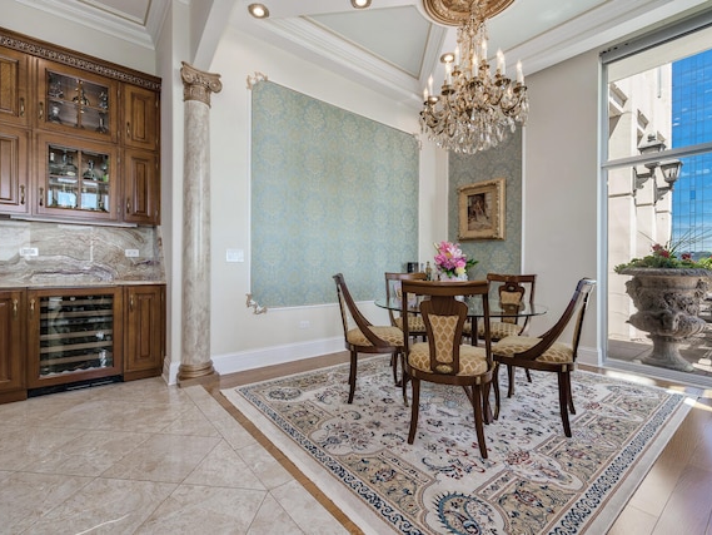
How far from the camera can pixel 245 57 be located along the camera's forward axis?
3629 mm

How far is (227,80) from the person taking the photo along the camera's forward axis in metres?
3.50

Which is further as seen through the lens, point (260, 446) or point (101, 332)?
point (101, 332)

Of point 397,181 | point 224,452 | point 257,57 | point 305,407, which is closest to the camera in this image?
point 224,452

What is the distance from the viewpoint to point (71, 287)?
111 inches

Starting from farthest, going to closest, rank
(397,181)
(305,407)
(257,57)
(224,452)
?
(397,181) → (257,57) → (305,407) → (224,452)

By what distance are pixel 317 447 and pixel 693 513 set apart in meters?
1.86

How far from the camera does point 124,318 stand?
309 cm

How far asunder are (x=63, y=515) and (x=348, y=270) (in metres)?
3.50

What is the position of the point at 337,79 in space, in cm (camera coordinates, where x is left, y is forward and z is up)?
(26, 443, 245)

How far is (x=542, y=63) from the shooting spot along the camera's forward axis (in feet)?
13.9

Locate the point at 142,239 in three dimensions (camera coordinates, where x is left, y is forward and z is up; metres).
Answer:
(2.39, 3.69, 0.30)

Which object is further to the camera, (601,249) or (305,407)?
(601,249)

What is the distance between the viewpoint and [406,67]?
469cm

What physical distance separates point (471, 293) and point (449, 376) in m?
0.53

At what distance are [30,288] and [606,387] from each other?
5087 mm

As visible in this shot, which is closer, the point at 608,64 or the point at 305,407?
the point at 305,407

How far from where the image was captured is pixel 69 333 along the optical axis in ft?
9.53

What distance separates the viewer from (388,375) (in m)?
3.46

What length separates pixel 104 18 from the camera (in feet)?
10.9

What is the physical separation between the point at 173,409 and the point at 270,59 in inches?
146

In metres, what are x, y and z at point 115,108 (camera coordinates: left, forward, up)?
(2.35, 3.22, 1.55)

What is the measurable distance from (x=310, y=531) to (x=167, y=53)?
407cm
